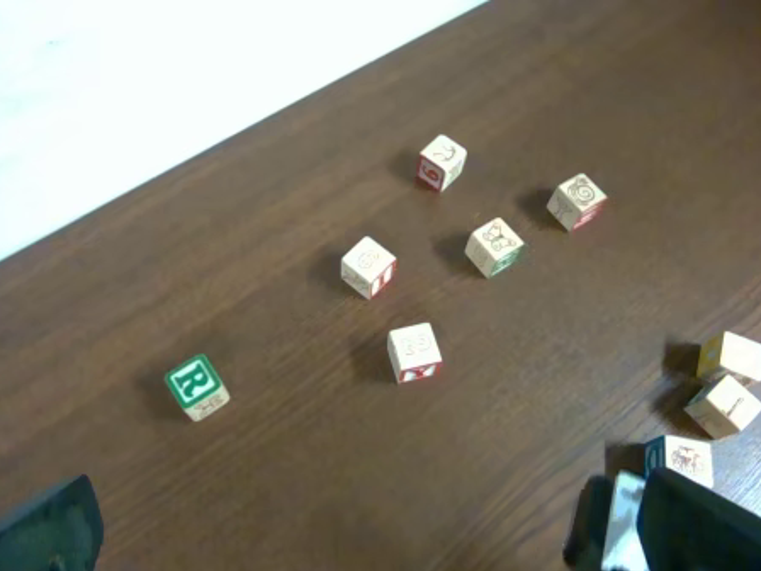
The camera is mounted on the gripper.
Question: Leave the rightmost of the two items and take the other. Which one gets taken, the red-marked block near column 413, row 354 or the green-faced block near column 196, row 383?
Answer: The green-faced block.

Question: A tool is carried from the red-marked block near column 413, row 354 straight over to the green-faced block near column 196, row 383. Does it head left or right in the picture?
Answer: Left.

